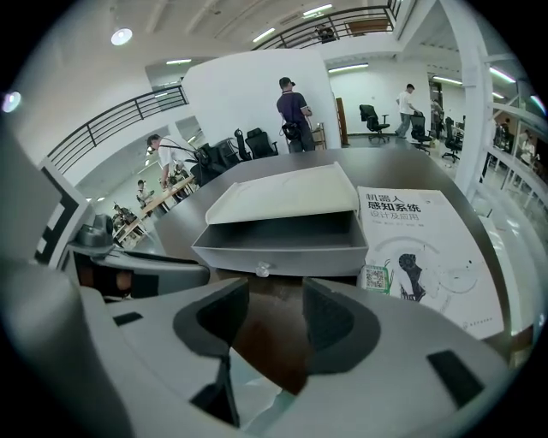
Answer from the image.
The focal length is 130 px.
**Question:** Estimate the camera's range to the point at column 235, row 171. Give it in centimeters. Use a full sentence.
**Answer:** Relative to the camera, the point at column 235, row 171 sits at a depth of 82.8 cm.

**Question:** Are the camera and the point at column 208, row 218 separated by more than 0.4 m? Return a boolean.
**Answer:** false

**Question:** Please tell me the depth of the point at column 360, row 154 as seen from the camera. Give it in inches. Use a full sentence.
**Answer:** The z-distance from the camera to the point at column 360, row 154 is 17.5 in.

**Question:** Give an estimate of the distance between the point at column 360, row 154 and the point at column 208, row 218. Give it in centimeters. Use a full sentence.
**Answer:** The actual distance between the point at column 360, row 154 and the point at column 208, row 218 is close to 58.6 cm.

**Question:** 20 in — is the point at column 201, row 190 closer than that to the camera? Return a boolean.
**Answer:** false

